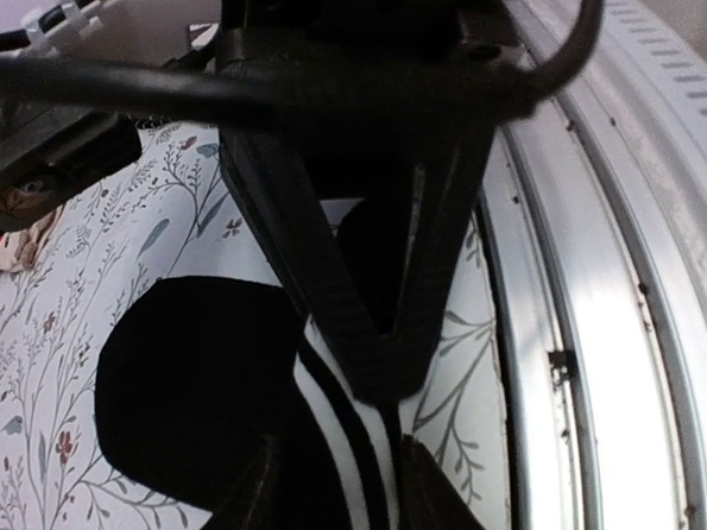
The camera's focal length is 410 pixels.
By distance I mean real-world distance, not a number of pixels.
Measured point to point, point (542, 42) and point (537, 523) are 7.8 inches apart.
When point (542, 42) and point (228, 69) are compared by camera distance, the farther is point (542, 42).
The direct distance between point (295, 345) and point (126, 18) works out to 4.1 inches.
The depth of point (565, 237) is 4.5 inches.
Point (537, 523) sits 3.1 inches from the camera.
Between point (228, 69) and point (565, 237), the distance is 4.1 inches.
Point (126, 18) is at a depth of 2.9 inches.
The z-distance from the camera to point (295, 345) is 4.9 inches.
